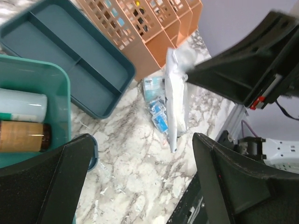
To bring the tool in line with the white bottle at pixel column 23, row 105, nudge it left.
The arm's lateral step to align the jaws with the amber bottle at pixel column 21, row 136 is 17 cm to the left.
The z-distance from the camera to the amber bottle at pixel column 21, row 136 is 24 cm.
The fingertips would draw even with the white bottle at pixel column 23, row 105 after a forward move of 9 cm.
